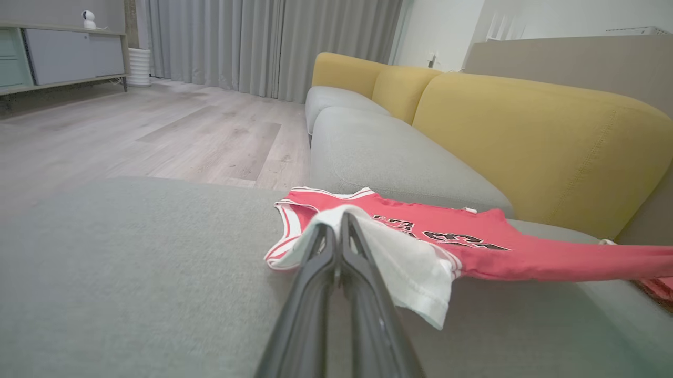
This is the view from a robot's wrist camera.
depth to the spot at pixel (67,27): 1.6 metres
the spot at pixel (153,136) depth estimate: 1.5 metres
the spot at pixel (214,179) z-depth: 1.2 metres
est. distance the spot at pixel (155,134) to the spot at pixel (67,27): 1.0 metres
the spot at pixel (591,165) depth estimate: 0.6 metres
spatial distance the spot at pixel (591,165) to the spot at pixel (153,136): 2.0 metres
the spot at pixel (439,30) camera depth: 2.1 metres
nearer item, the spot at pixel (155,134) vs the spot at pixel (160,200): The spot at pixel (160,200)
